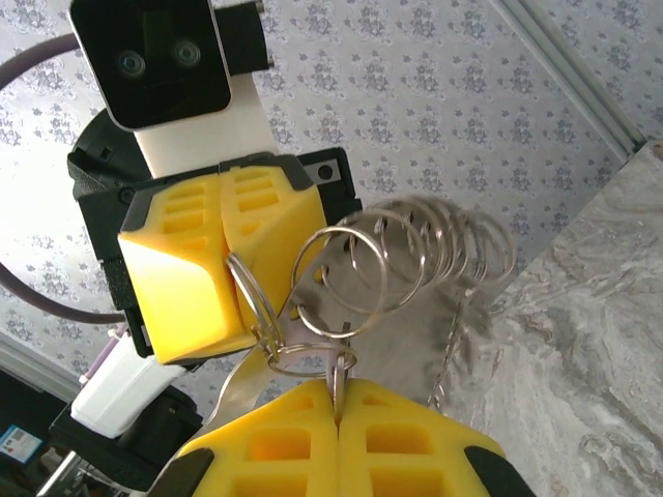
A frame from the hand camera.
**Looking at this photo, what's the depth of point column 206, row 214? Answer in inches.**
approximately 4.0 in

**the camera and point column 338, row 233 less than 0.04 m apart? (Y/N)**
N

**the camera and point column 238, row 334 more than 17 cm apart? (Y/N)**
N

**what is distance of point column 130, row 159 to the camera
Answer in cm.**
approximately 21.0 cm

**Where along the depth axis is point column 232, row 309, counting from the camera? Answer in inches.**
approximately 3.1 in

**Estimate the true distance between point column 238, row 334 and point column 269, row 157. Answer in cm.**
approximately 7.5 cm

